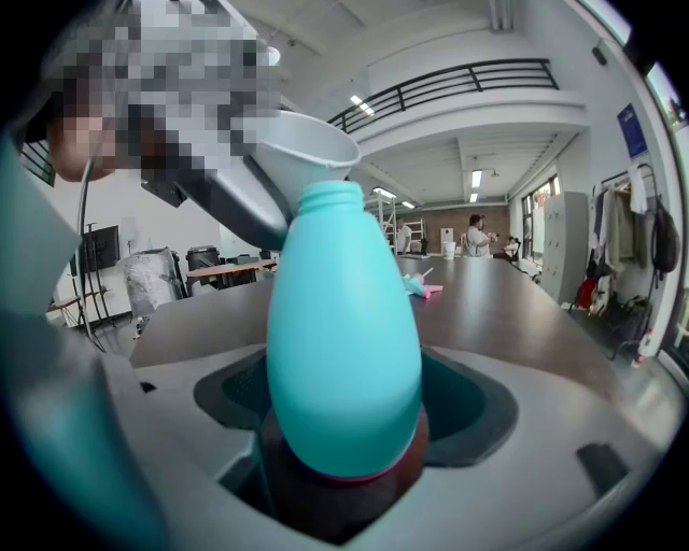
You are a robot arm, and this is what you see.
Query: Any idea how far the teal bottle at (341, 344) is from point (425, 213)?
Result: I'd say 577.3 centimetres.
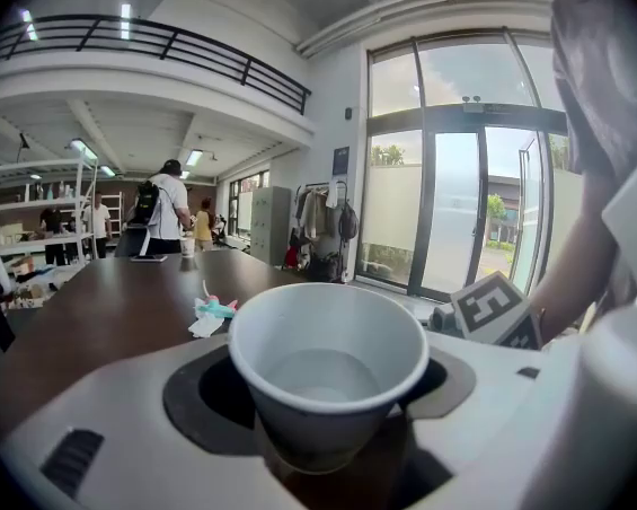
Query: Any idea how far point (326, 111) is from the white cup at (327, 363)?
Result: I'd say 327.1 centimetres.
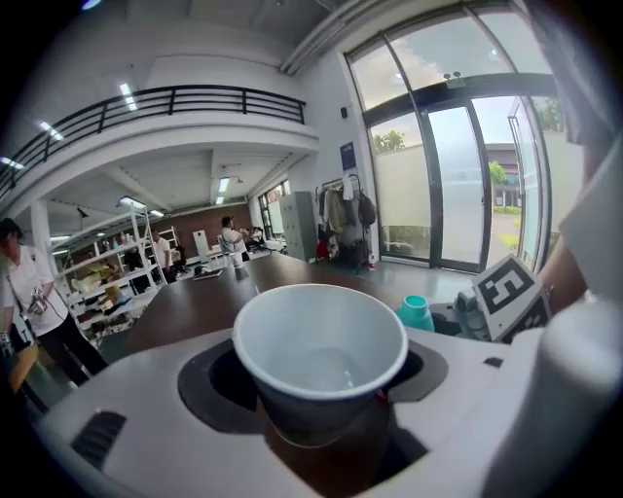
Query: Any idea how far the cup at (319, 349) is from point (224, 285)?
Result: I'd say 62.2 centimetres.
